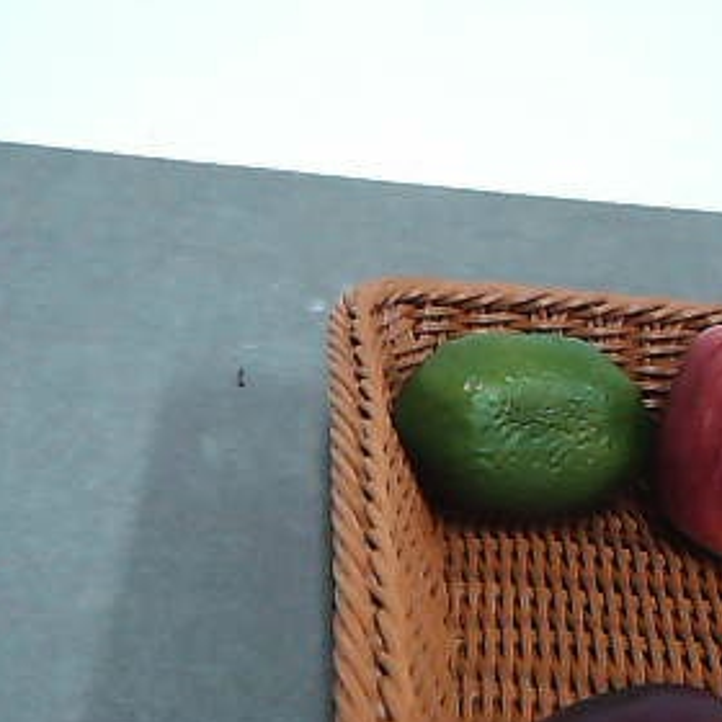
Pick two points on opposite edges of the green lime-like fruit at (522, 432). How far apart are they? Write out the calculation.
True span ≈ 5.8 cm
Edge pixels: (522, 333), (522, 522)
Span in pixels = 522 - 333 = 189 px
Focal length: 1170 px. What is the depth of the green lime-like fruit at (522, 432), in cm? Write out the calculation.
Distance from the camera = focal length × true span / span in pixels = 1170 × 5.8 / 189 = 35.9 cm
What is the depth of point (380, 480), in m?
0.282
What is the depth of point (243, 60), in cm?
67.4
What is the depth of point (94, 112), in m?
0.687
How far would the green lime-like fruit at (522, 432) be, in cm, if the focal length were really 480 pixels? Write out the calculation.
Distance from the camera = focal length × true span / span in pixels = 480 × 5.8 / 189 = 14.7 cm
